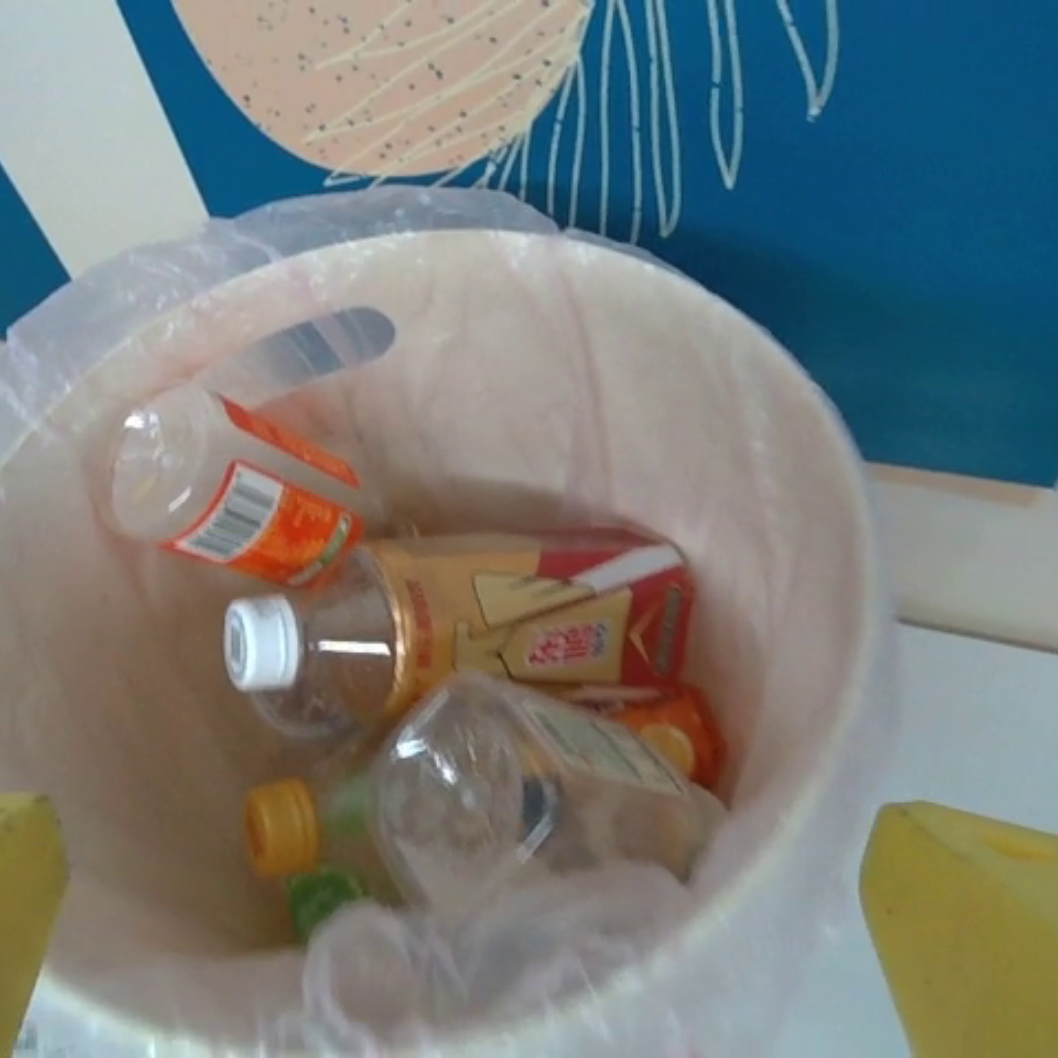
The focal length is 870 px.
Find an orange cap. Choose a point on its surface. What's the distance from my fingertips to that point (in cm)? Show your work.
Where the fingertips would meet: at (462, 838), depth ≈ 9.4 cm
Orange cap: at (281, 810), depth ≈ 29.2 cm
Ahead = object depth − fingertip depth = 29.2 − 9.4 = 19.8 cm
Right of the fingertips ≈ -5.8 cm
Down from the fingertips ≈ 6.1 cm
Distance = √(ahead² + right² + down²) = √(19.8² + (-5.8)² + 6.1²) = 21.5 cm
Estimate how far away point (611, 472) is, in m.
0.358
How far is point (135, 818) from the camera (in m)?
0.303
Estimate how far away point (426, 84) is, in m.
0.343
